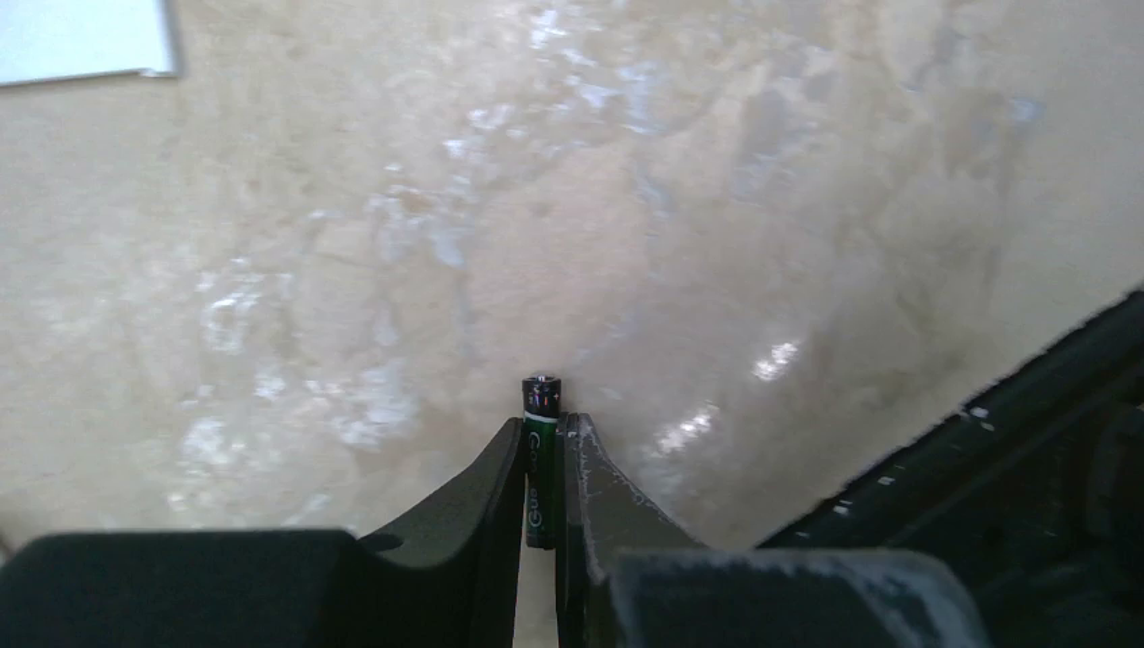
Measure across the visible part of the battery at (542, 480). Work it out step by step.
Actual size ≈ 4.3 cm
Opposite edges: (541, 374), (543, 548)
Size in the image = √((543 − 541)² + (548 − 374)²) = 174 px
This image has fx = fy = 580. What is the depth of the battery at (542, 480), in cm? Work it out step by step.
Distance = focal length × actual size ÷ size in the image = 580 × 4.3 ÷ 174 = 14.3 cm
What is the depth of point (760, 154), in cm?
15.4
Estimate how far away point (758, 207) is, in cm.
15.4
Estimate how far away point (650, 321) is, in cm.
15.4
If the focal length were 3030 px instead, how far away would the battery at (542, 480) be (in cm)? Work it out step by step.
Distance = focal length × actual size ÷ size in the image = 3030 × 4.3 ÷ 174 = 74.9 cm
